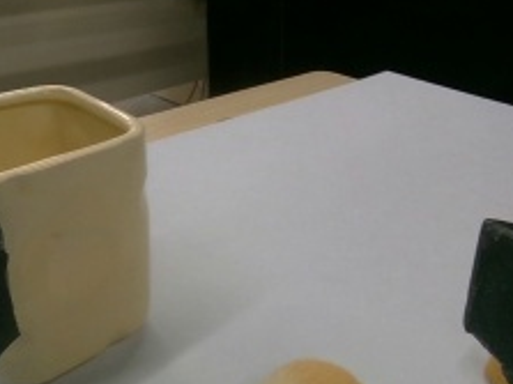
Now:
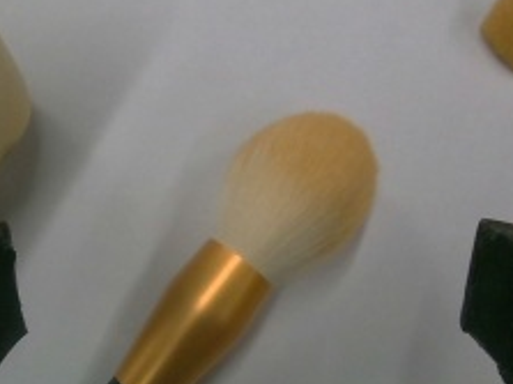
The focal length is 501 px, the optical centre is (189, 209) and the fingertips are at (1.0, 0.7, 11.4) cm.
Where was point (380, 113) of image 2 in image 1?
[391, 383]
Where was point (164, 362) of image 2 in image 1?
out of view
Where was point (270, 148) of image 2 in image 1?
[290, 365]
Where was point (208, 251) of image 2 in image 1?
out of view
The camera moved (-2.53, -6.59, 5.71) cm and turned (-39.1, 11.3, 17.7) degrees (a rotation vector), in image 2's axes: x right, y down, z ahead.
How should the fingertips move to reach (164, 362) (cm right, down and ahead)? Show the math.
Same point in image 1: out of view, so can't triangulate
Depth: about 13.0 cm
Right of the camera = (x - centre x) * depth / focal length = (164 - 189) * 13.0 / 501 = -0.6 cm
Down from the camera = (y - centre y) * depth / focal length = (362 - 209) * 13.0 / 501 = 4.0 cm
Offset = (right, down, depth) - fingertips = (-0.6, 4.0, 13.0) - (1.0, 0.7, 11.4) = (-1.6, 3.3, 1.6) cm
Between the fingers? no
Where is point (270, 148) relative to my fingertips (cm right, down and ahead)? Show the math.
Same point in image 1: (290, 365)
Lens distortion: small
Without the rotation = (290, 365) rotated by (39.1, -11.3, -17.7) degrees = (177, -11)
Shift in y = -11 - 148 = -159 px
Pixels from centre = -11 - 209 = -220 px
Depth = (focal length * move down - pixels from centre * move ahead) / shift = (501 * (-6.59) - (-220) * 5.71) / (-159) = (-3301.59 - (-1256.2)) / (-159) = -2045.39 / (-159) = 12.9 cm
Right of the camera = (x - centre x) * depth / focal length = (270 - 189) * 12.9 / 501 = 2.1 cm
Down from the camera = (y - centre y) * depth / focal length = (148 - 209) * 12.9 / 501 = -1.6 cm
Offset = (right, down, depth) - fingertips = (2.1, -1.6, 12.9) - (1.0, 0.7, 11.4) = (1.1, -2.3, 1.5) cm
Between the fingers? no
